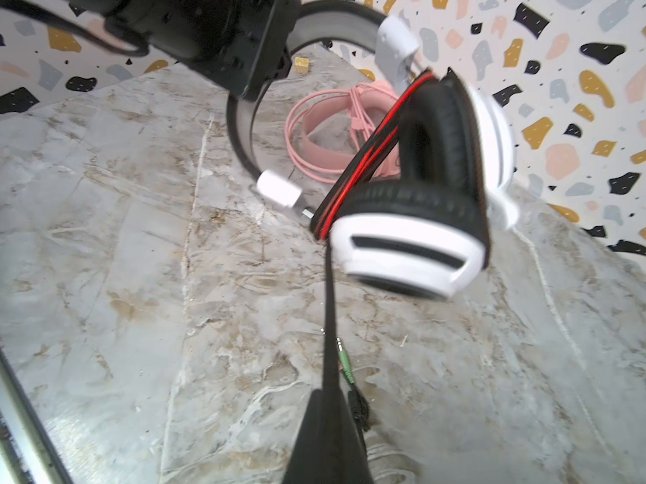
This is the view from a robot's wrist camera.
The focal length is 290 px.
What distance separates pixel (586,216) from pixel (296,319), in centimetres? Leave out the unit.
56.3

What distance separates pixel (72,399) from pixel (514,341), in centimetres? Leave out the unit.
50.2

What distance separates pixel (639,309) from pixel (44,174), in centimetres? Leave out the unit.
88.7

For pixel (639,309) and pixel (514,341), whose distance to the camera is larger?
pixel (639,309)

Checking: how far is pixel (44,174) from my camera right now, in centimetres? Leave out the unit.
39.7

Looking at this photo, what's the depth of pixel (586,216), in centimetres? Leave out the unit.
52.9

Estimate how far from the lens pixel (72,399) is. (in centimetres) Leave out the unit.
28.1

